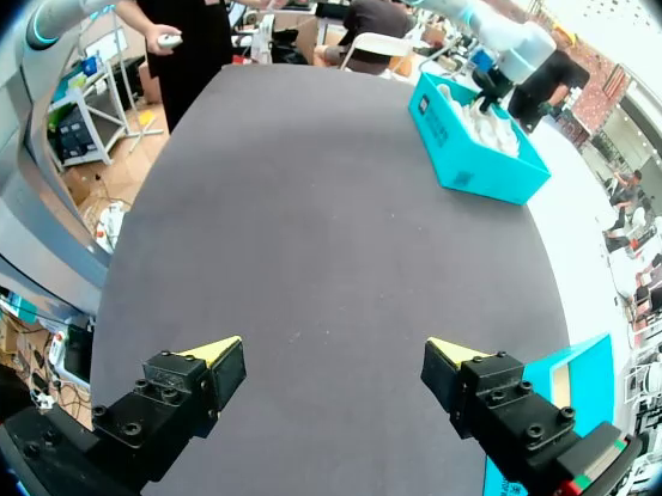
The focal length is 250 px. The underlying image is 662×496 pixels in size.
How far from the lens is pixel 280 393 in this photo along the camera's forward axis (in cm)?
28.3

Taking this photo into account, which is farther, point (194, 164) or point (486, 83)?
point (486, 83)

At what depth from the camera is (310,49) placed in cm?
187.9

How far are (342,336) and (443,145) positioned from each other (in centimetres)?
46.4

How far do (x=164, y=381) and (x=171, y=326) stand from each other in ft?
0.98

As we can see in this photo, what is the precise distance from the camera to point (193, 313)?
312 mm

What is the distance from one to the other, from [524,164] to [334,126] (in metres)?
0.47

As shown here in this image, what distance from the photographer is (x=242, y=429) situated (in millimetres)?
248

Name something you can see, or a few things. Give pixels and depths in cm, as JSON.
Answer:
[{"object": "shoebox", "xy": [472, 144], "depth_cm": 40.3}, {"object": "bare table", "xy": [336, 359], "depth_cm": 31.6}]

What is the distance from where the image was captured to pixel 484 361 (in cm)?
7.1

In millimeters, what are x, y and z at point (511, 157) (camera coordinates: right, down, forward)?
(387, -197, 413)

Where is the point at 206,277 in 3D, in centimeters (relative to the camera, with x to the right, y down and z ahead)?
(-18.5, 4.4, 34.1)

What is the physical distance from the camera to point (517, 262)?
0.45 m

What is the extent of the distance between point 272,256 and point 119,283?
0.899 ft

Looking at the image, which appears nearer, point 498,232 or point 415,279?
point 415,279

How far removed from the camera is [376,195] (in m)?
0.47

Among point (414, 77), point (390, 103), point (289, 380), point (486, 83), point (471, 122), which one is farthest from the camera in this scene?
point (414, 77)

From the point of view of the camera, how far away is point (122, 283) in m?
0.30
